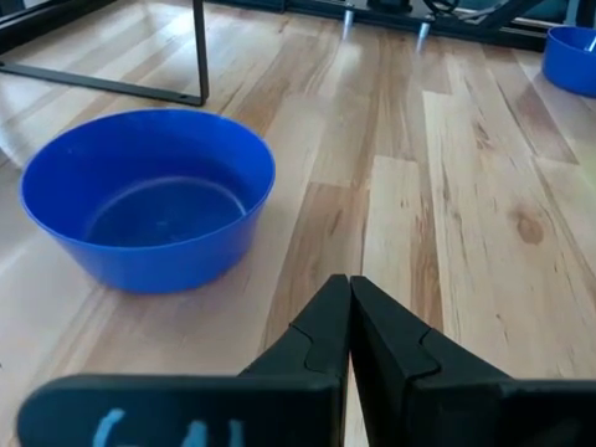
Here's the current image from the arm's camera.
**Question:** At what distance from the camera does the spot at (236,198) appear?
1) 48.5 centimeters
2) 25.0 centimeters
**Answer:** 2) 25.0 centimeters

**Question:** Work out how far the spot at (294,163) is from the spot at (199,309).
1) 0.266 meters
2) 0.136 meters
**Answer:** 2) 0.136 meters

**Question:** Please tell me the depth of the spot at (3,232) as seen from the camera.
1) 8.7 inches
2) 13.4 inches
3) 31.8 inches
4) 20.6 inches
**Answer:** 1) 8.7 inches

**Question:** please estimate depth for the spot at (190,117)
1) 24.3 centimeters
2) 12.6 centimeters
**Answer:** 1) 24.3 centimeters

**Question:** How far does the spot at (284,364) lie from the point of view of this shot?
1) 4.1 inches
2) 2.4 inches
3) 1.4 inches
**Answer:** 2) 2.4 inches

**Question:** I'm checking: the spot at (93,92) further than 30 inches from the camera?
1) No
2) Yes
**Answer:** 1) No

